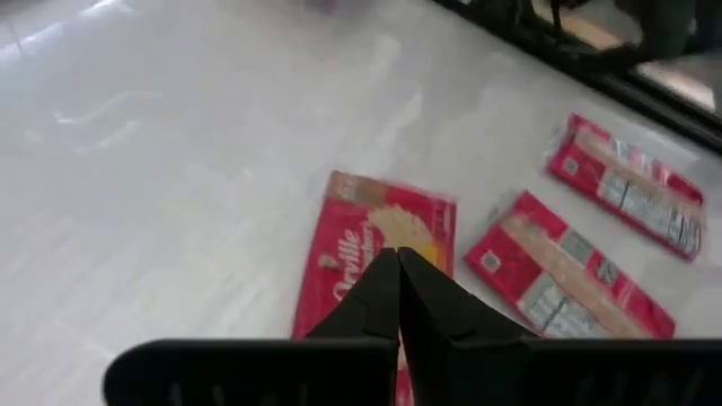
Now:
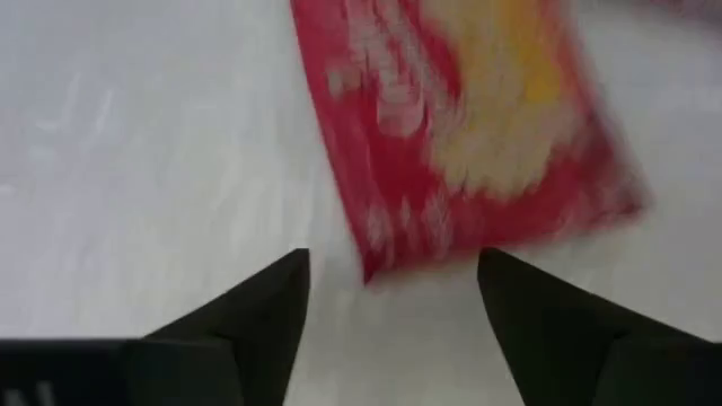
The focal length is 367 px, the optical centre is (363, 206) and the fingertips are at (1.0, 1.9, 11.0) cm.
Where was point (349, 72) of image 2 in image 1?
[331, 259]
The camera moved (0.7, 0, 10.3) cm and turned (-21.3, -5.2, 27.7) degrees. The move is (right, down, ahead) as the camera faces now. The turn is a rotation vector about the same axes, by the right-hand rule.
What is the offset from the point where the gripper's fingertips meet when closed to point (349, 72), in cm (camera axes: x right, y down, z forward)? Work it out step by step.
In image 1: (331, 259)
Lens distortion: small
With the camera's turn undone = (331, 259) rotated by (21.3, 5.2, -27.7) degrees = (359, 127)
Disparity in y = 127 - 72 = 55 px
Pixels from centre = 127 - 206 = -79 px
Depth = (focal length · move down - pixels from centre · move ahead) / disparity = (367 · 0 - (-79) · 10.3) / 55 = (0 - (-813.7)) / 55 = 813.7 / 55 = 14.8 cm
Right of the camera = (x - centre x) · depth / focal length = (349 - 363) · 14.8 / 367 = -0.6 cm
Down from the camera = (y - centre y) · depth / focal length = (72 - 206) · 14.8 / 367 = -5.4 cm
From the fingertips = (right, down, depth) - fingertips = (-0.6, -5.4, 14.8) - (1.0, 1.9, 11.0) = (-1.6, -7.3, 3.8) cm
Is that point where the fingertips would close? no
